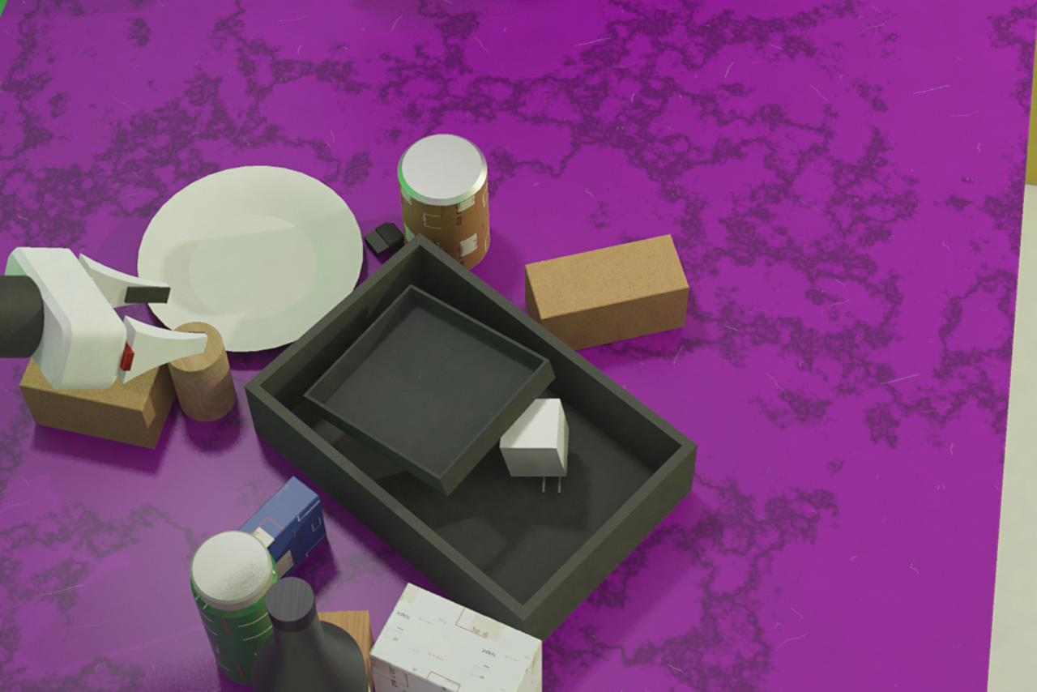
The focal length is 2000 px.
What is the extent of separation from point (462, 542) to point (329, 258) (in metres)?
0.295

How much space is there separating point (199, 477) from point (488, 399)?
0.823 ft

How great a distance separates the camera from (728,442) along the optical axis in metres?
1.639

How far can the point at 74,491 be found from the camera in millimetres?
1621

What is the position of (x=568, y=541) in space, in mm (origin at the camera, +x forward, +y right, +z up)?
(1589, 40, -155)

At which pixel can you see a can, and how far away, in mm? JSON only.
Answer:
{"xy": [446, 196], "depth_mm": 1637}

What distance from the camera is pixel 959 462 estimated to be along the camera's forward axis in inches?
64.02

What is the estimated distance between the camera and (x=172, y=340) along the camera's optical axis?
1.302 metres

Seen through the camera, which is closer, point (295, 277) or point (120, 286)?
point (120, 286)

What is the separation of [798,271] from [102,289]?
0.646 meters

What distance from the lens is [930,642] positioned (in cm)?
154.3

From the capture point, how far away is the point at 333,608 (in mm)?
1564

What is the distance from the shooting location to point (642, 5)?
1889 millimetres

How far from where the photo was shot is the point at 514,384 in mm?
1574

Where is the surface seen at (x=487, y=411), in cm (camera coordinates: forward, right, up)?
(156.4, -2.4, -5.1)

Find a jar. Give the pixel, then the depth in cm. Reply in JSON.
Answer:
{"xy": [233, 598], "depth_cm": 140.5}

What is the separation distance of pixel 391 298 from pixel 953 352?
0.473 metres

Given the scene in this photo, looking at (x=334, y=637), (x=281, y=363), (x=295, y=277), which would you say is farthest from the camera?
(x=295, y=277)

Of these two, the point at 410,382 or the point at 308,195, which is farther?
the point at 308,195
